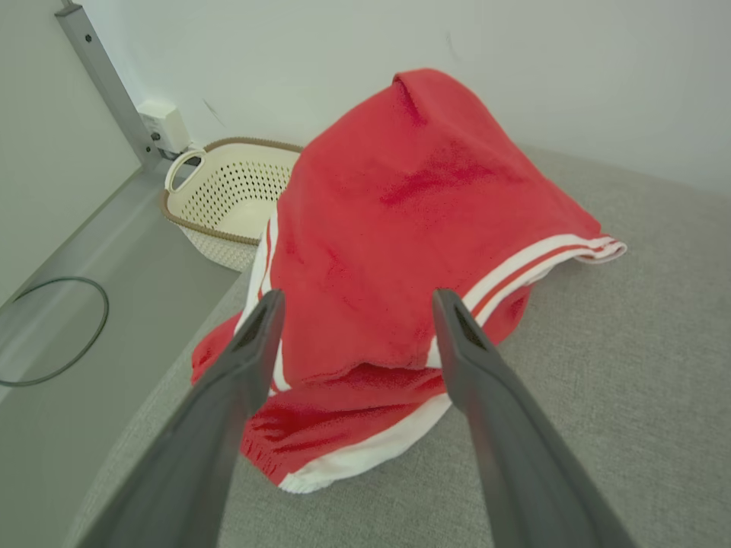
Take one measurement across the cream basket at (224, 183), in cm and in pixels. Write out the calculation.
True size ≈ 21.7 cm
Endpoints: (196, 246), (245, 138)
Size in the image = √((245 − 196)² + (246 − 138)²) = 119 px
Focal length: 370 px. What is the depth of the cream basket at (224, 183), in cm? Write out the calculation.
Depth = focal length × true size / size in the image = 370 × 21.7 / 119 = 67.5 cm
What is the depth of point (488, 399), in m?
0.070
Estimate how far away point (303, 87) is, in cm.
55.2
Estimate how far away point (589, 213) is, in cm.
25.7
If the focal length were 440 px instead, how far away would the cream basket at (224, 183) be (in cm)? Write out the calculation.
Depth = focal length × true size / size in the image = 440 × 21.7 / 119 = 80.2 cm
